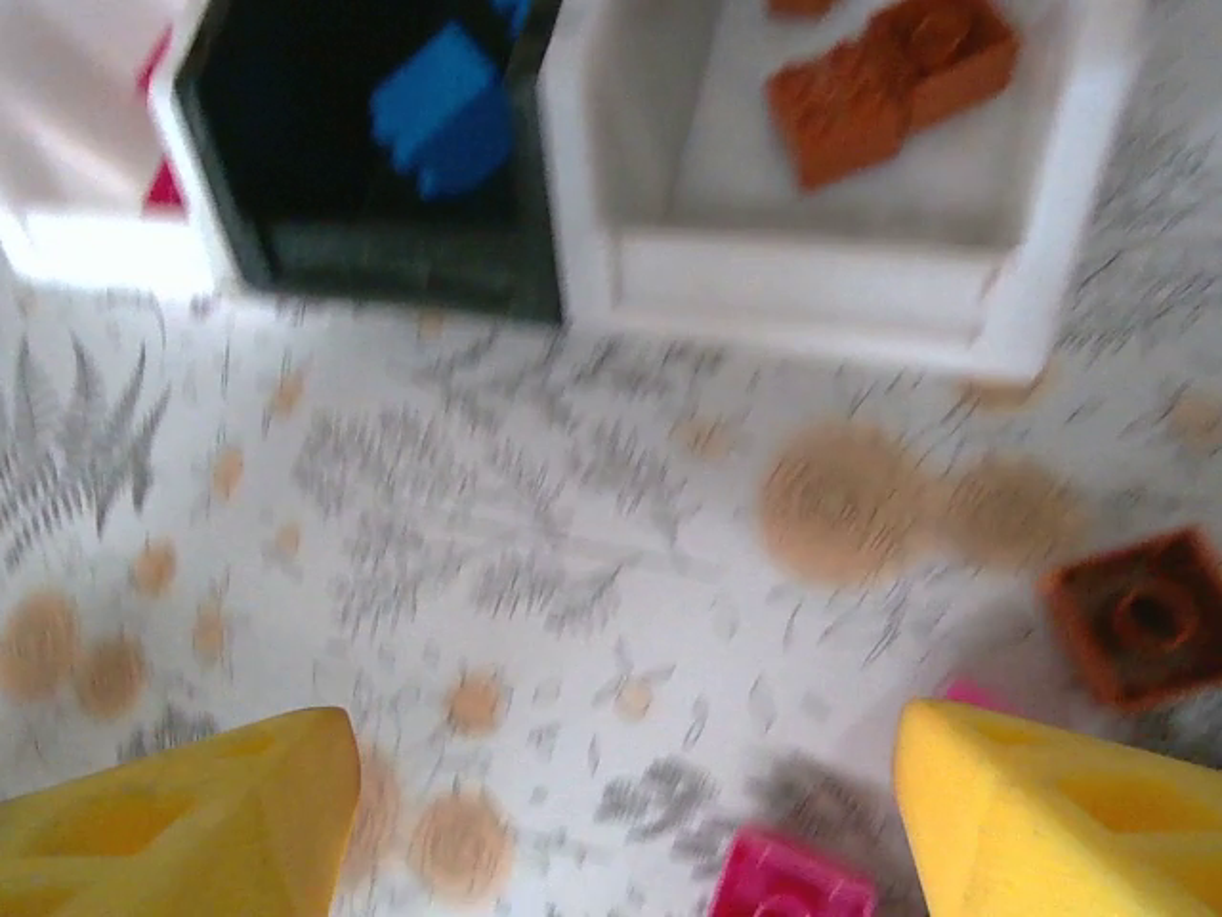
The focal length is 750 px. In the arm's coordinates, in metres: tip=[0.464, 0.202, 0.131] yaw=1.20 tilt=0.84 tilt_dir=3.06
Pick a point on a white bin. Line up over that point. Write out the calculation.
White bin: pixel (802, 287)
Spot straight below the gripper: (750, 736)
Gap right in the picture ≈ 0.027 m
Gap up in the picture ≈ 0.103 m
Picture right, in the arm's axes = (cos(yaw), sin(yaw)) = (cos(1.20), sin(1.20)) = (0.362, 0.932)
Picture up, in the arm's axes = (-sin(yaw), cos(yaw)) = (-0.932, 0.362)
Move = gap right × picture right + gap up × picture up = 0.027 × (0.362, 0.932) + 0.103 × (-0.932, 0.362) = (-0.086, 0.062) m
Target = tip + move = (0.464, 0.202) + (-0.086, 0.062) = (0.378, 0.264) m
Length of the move = √((-0.086)² + 0.062²) = 0.106 m
Lined up to begin with (within 0.02 m)? 0.106 ≥ 0.02, so no
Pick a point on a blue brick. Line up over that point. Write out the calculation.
Blue brick: pixel (443, 113)
Spot straight below the gripper: (750, 736)
Gap right in the picture ≈ -0.078 m
Gap up in the picture ≈ 0.190 m
Picture right, in the arm's axes = (cos(yaw), sin(yaw)) = (cos(1.20), sin(1.20)) = (0.362, 0.932)
Picture up, in the arm's axes = (-sin(yaw), cos(yaw)) = (-0.932, 0.362)
Move = gap right × picture right + gap up × picture up = -0.078 × (0.362, 0.932) + 0.190 × (-0.932, 0.362) = (-0.205, -0.004) m
Target = tip + move = (0.464, 0.202) + (-0.205, -0.004) = (0.259, 0.198) m
Length of the move = √((-0.205)² + (-0.004)²) = 0.205 m
Lined up to begin with (within 0.02 m)? 0.205 ≥ 0.02, so no
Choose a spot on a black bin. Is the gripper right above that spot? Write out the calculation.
Black bin: pixel (384, 258)
Spot straight below the gripper: (750, 736)
Gap right in the picture ≈ -0.092 m
Gap up in the picture ≈ 0.136 m
Picture right, in the arm's axes = (cos(yaw), sin(yaw)) = (cos(1.20), sin(1.20)) = (0.362, 0.932)
Picture up, in the arm's axes = (-sin(yaw), cos(yaw)) = (-0.932, 0.362)
Move = gap right × picture right + gap up × picture up = -0.092 × (0.362, 0.932) + 0.136 × (-0.932, 0.362) = (-0.160, -0.037) m
Target = tip + move = (0.464, 0.202) + (-0.160, -0.037) = (0.304, 0.165) m
Length of the move = √((-0.160)² + (-0.037)²) = 0.164 m
Lined up (within 0.02 m)? 0.164 ≥ 0.02, so no
